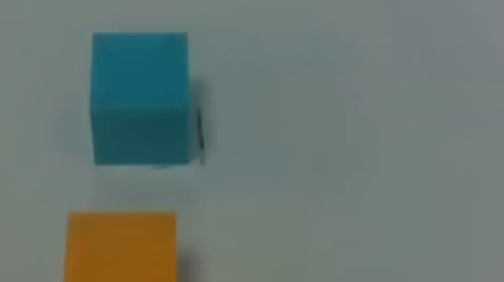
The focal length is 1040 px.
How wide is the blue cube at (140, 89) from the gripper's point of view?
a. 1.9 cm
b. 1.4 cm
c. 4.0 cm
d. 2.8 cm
c.
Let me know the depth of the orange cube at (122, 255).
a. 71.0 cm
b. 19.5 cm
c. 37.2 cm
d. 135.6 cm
c.
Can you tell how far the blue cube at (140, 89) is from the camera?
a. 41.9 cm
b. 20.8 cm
a.
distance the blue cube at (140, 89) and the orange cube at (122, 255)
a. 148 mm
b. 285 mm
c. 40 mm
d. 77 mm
d.
